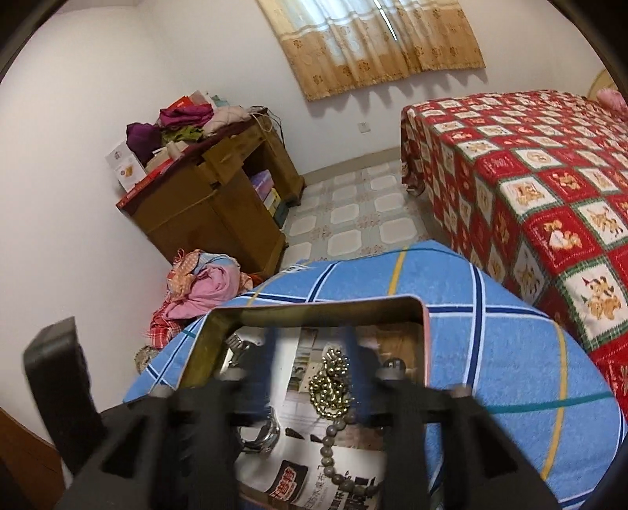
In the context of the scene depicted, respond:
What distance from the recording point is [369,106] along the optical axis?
150.0 centimetres

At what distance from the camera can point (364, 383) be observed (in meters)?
0.072

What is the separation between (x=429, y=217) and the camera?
1.141m

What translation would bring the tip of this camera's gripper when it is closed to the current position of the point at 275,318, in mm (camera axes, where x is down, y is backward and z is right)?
(10, -88, -29)

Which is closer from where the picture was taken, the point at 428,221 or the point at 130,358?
the point at 130,358

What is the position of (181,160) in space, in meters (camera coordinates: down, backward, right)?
(-0.433, -0.806, -0.501)

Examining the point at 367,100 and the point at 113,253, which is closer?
the point at 113,253

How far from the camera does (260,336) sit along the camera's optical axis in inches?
9.13

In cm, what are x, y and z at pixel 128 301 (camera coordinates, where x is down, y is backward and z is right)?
(16.8, -96.7, -89.6)

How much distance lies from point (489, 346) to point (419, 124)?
2.612 feet

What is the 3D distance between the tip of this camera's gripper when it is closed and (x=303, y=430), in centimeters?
9.0

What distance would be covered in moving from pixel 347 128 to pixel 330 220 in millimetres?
840

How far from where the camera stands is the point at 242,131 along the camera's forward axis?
123.3 cm

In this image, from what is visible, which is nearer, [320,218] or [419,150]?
[419,150]

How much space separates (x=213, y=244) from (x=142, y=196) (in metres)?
0.454

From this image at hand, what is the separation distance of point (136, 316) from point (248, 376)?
125.8 cm

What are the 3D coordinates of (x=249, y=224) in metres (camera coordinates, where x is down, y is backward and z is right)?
(-0.210, -1.147, -0.278)

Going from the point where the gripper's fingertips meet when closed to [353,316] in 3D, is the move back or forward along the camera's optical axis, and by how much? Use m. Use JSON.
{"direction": "forward", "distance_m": 0.051}

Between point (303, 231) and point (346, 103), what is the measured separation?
1.072 metres

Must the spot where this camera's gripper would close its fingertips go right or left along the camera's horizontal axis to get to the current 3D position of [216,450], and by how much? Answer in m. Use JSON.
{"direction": "left", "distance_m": 0.024}

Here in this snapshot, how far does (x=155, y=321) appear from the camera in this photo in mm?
1027

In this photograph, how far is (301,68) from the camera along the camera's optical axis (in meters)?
1.299

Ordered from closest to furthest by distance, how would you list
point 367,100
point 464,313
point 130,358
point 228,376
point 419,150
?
point 228,376 < point 464,313 < point 419,150 < point 130,358 < point 367,100

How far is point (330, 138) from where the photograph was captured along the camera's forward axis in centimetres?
175.2

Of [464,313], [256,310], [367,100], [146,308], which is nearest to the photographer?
[464,313]

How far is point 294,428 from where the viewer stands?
157mm

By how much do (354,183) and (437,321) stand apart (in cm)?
173.8
